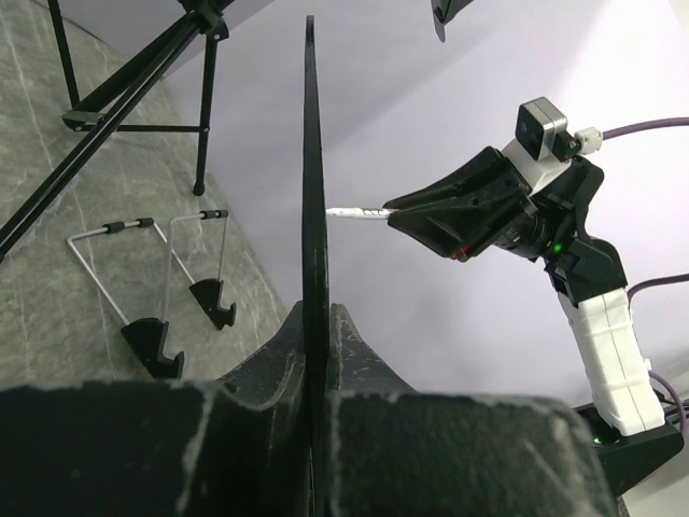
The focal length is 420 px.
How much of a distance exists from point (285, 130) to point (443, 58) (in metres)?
0.328

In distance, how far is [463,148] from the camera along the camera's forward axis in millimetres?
792

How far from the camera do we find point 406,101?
2.620 feet

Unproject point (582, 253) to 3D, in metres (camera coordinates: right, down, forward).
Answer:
(0.255, -0.008, 0.444)

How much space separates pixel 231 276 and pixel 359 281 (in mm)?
264

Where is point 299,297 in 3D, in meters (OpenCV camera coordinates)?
(-0.087, 0.074, 0.853)

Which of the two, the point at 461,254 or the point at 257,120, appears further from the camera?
the point at 257,120

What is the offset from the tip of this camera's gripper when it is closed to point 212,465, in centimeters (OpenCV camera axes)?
(-0.6, 0.1, -11.2)

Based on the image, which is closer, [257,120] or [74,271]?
[74,271]

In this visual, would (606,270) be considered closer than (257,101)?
Yes

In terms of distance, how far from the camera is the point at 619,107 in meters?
0.750

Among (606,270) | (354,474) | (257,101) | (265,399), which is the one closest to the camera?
(354,474)

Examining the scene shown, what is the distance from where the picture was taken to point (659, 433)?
472 millimetres

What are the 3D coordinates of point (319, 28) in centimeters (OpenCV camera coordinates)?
(-4.6, -44.9, 80.8)

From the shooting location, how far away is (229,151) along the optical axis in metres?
0.853

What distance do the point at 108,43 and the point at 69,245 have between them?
19.53 inches

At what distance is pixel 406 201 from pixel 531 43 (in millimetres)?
577

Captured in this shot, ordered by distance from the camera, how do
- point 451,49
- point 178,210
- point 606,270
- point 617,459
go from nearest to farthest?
1. point 606,270
2. point 617,459
3. point 178,210
4. point 451,49

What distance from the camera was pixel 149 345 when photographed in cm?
41.0

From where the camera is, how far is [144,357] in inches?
16.13

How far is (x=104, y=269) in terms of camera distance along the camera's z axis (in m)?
0.431

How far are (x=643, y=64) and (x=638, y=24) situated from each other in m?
0.069

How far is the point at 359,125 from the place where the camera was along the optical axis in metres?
0.814

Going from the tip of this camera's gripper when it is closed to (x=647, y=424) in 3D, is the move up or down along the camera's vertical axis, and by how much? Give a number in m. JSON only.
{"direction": "down", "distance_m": 0.170}

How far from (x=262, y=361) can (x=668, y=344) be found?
0.932 metres

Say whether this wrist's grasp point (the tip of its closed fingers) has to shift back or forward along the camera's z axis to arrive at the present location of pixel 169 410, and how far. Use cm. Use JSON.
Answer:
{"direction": "back", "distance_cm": 11.5}

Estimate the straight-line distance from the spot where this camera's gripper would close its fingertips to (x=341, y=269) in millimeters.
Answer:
693
